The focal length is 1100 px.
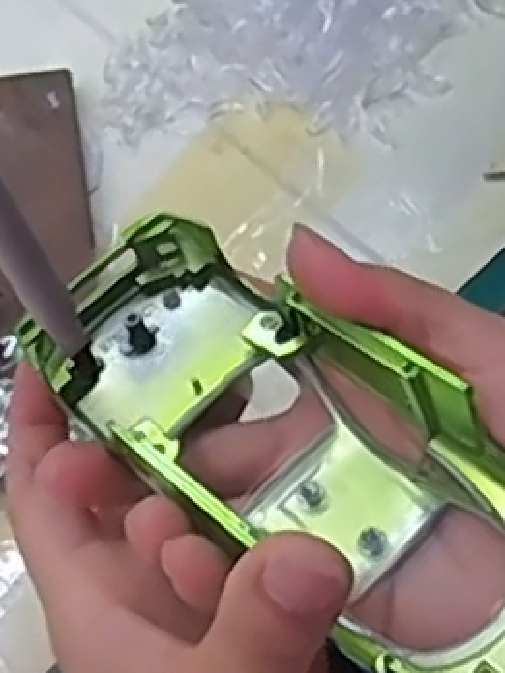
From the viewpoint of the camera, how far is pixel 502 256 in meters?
0.371

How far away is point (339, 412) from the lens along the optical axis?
0.249 metres

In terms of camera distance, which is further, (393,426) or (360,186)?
(360,186)

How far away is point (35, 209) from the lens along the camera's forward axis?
363mm

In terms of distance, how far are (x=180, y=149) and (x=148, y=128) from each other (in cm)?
1.5

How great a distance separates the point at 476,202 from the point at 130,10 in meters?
0.148

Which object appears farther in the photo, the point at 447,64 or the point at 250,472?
the point at 447,64

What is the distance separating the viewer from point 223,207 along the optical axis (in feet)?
1.241

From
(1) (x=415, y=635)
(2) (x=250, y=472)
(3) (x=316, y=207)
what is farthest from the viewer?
(3) (x=316, y=207)

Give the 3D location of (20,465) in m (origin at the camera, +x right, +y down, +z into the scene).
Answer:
(-0.053, 0.029, 0.250)

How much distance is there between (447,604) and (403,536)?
17 millimetres

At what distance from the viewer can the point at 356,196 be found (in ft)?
1.244

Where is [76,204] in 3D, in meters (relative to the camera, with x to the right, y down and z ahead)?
(-0.059, -0.045, 0.370)

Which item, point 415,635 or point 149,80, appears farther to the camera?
point 149,80

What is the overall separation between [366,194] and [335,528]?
16.9cm

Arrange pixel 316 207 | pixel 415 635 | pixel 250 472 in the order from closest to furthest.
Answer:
pixel 415 635 → pixel 250 472 → pixel 316 207

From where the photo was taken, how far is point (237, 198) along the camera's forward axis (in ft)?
1.244

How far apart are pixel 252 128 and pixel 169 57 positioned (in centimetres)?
4.2

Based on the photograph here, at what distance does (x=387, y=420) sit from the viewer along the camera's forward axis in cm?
24.7

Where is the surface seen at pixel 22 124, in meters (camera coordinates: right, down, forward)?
(-0.078, -0.072, 0.374)

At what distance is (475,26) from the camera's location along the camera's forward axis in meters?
0.409

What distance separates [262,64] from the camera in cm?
39.6
